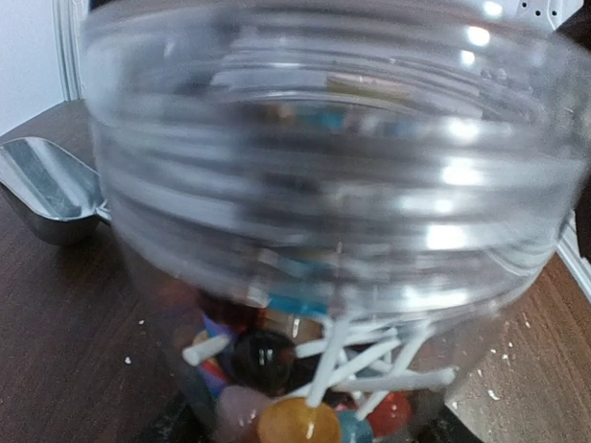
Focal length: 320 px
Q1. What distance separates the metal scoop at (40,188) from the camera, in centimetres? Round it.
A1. Around 17 cm.

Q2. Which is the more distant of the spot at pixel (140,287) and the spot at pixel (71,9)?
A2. The spot at pixel (71,9).

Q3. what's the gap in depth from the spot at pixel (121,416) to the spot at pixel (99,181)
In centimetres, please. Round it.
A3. Around 9 cm.

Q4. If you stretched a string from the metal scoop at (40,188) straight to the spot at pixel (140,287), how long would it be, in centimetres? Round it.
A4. Around 11 cm.

